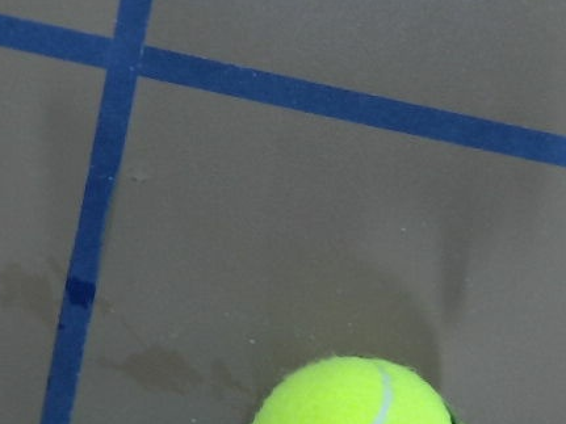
Q: The point at (237, 408) — depth?
A: The camera is 21.2 centimeters from the point at (237, 408).
Q: From this vantage point, how far off is the point at (137, 264)?
A: 20.5 centimeters.
Q: Distance from camera to the point at (281, 141): does it exceed 40 centimeters? Write 1 for yes and 0 for no.
A: 0
